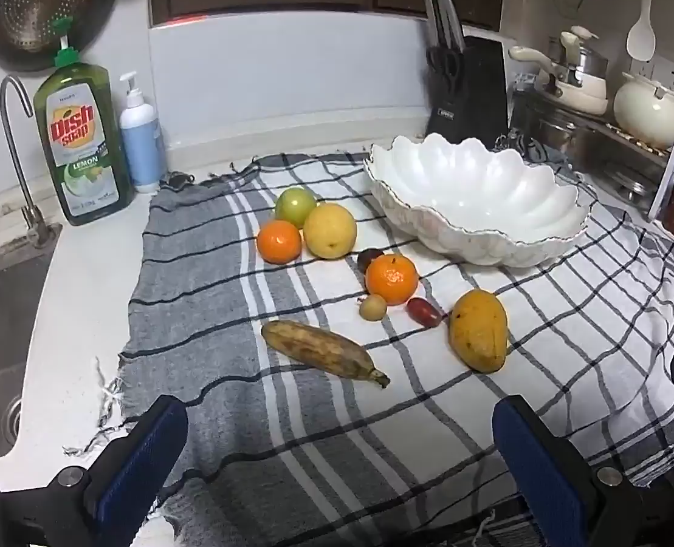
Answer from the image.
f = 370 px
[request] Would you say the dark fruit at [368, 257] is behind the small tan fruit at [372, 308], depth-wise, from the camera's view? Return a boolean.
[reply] True
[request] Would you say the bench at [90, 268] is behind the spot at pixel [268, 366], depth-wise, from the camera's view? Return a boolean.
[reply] True
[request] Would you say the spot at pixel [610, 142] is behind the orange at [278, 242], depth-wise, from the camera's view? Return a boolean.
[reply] True
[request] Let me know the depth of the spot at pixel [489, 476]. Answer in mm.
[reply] 217
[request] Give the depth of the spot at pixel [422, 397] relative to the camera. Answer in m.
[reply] 0.261
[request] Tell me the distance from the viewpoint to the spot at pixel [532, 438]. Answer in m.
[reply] 0.078
